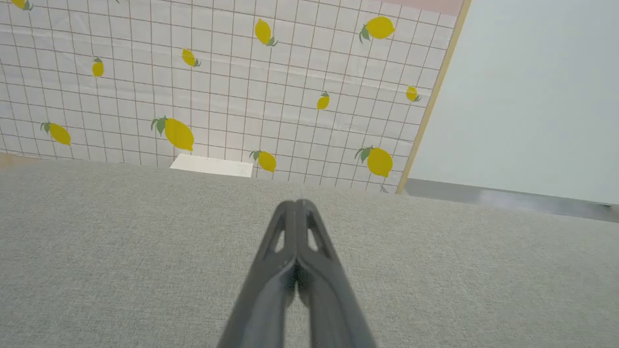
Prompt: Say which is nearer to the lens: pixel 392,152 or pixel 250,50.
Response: Pixel 250,50.

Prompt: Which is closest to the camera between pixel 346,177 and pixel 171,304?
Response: Pixel 171,304.

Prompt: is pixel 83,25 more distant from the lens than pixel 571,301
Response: Yes.

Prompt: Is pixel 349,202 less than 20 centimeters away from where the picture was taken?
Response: No.

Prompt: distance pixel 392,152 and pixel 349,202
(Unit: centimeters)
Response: 58.9 centimeters.

